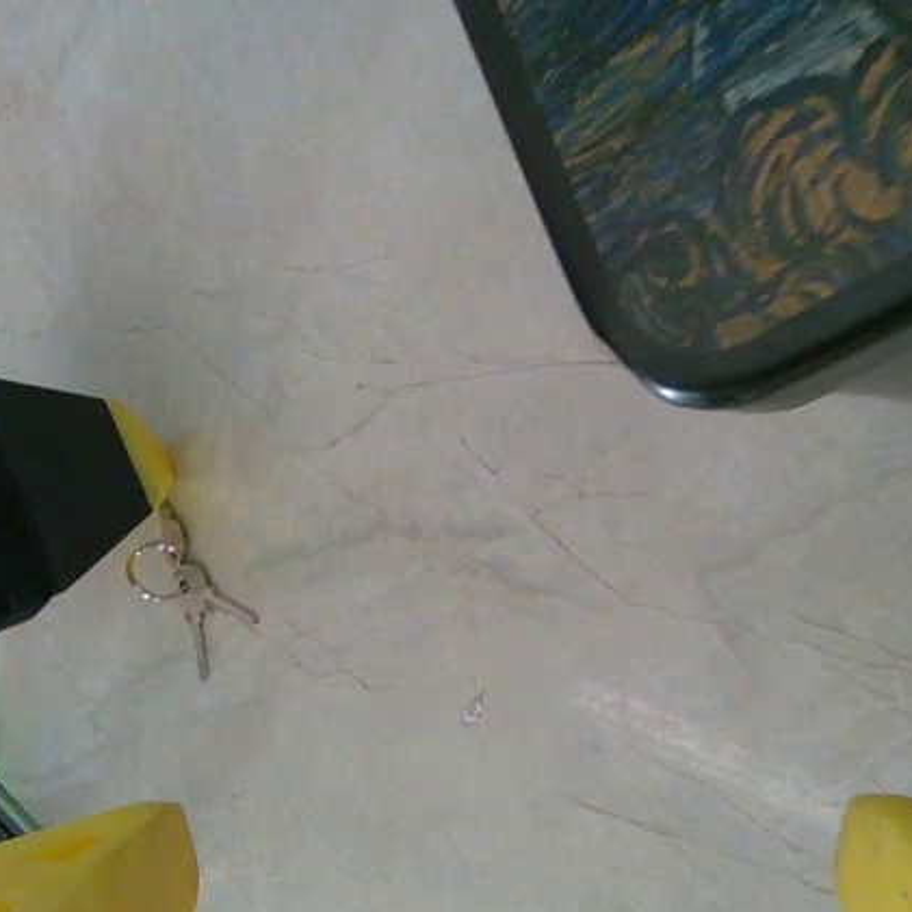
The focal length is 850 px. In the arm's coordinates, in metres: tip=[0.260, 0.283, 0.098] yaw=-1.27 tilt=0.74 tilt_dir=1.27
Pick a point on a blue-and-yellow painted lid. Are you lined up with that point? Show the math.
Blue-and-yellow painted lid: at (835, 152)
Going straight down, the gripper lands at: (784, 679)
Error right in the picture: about 0.034 m
Error up in the picture: about 0.066 m
Picture right, in the arm's axes = (cos(yaw), sin(yaw)) = (cos(-1.27), sin(-1.27)) = (0.296, -0.955)
Picture up, in the arm's axes = (-sin(yaw), cos(yaw)) = (0.955, 0.296)
Move = error right * picture right + error up * picture up = 0.034 * (0.296, -0.955) + 0.066 * (0.955, 0.296) = (0.073, -0.013) m
Goal = tip + move = (0.260, 0.283) + (0.073, -0.013) = (0.333, 0.270) m
Distance to move = sqrt(0.073^2 + (-0.013)^2) = 0.074 m
Lined up (within 0.02 m)? 0.074 >= 0.02, so no
